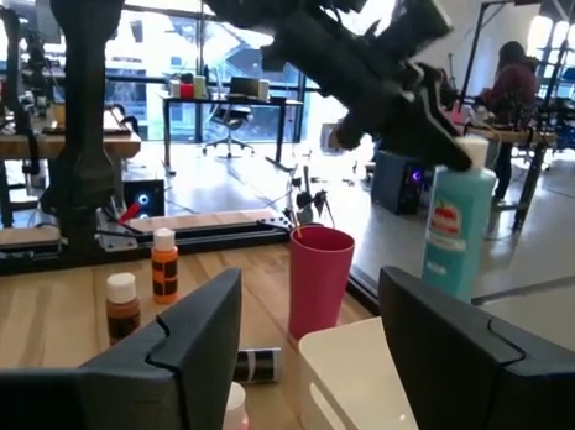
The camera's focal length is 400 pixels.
the cup at (328, 278) left/right from fingers - Right: 4.3 cm
the cup at (328, 278) depth from viewpoint - 45.7 cm
